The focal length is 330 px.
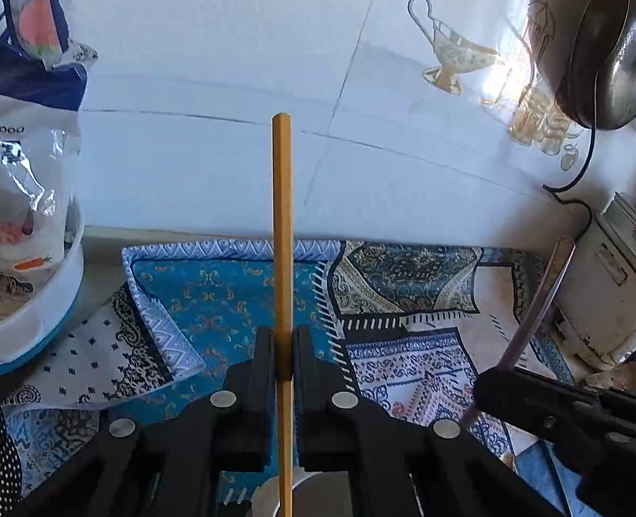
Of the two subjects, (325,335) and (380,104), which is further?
(325,335)

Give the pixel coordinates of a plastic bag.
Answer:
[8,123]

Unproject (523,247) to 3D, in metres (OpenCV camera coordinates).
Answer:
(0.366, -0.017, 0.499)

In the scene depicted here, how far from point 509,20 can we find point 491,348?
0.409 metres

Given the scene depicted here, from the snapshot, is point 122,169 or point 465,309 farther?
point 465,309

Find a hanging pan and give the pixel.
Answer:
[616,54]

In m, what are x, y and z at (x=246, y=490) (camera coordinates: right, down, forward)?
(-0.050, 0.178, 0.201)

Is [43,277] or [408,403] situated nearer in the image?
[43,277]

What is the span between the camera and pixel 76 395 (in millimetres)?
183

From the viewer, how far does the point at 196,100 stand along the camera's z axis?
0.775 feet

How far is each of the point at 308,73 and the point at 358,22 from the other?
0.064 m

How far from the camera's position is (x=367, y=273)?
0.412 m

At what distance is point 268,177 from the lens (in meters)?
0.306

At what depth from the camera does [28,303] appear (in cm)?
14.4

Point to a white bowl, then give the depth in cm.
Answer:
[34,315], 14.8 cm

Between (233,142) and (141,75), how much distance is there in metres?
0.103

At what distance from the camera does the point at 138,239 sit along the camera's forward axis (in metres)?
0.300

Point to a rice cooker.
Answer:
(627, 294)

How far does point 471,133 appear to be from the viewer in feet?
1.053

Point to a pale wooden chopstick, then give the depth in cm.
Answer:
(283,208), 11.4 cm

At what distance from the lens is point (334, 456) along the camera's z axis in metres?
0.067

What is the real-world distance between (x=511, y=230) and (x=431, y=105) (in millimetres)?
277
